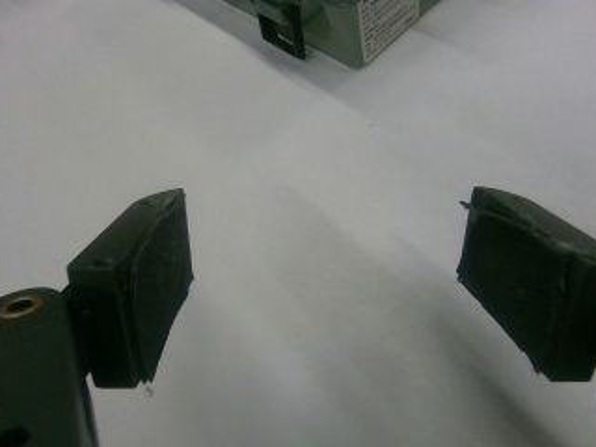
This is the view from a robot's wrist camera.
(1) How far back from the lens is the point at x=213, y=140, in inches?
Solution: 6.9 in from the camera.
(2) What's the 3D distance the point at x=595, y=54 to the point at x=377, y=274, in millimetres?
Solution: I'd say 118 mm.
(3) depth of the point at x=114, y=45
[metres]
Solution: Maybe 0.233 m.
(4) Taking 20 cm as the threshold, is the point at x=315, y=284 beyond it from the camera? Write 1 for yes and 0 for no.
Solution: 0
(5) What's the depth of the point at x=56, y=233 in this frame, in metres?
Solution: I'd estimate 0.171 m.
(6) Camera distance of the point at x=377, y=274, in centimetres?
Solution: I'd estimate 12.7 cm.
